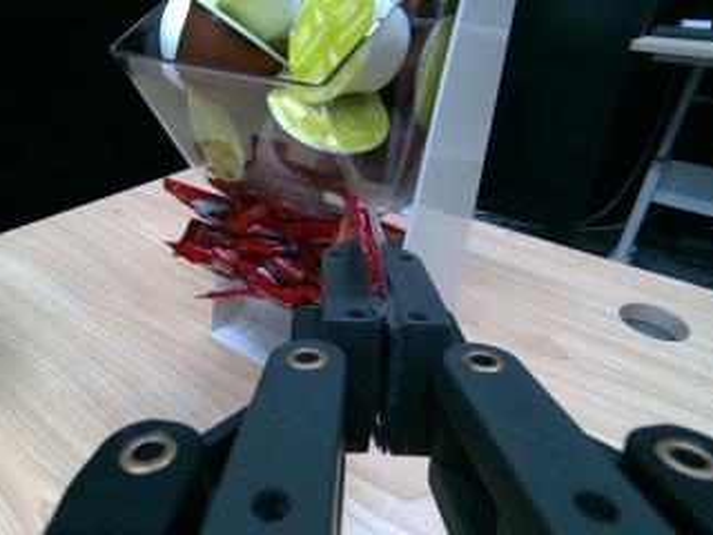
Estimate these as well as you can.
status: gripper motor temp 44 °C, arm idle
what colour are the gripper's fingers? The gripper's fingers are black.
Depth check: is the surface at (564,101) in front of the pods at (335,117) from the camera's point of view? no
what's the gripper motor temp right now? The gripper motor is at 44 °C.
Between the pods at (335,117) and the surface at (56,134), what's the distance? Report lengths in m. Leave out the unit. 0.908
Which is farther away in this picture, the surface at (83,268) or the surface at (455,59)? surface at (83,268)
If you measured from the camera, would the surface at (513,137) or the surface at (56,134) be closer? surface at (56,134)
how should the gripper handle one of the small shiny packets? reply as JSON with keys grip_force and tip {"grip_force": "light", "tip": "pinch it by an edge and avoid squeezing hard so it doesn't burst"}
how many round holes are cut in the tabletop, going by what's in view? just one
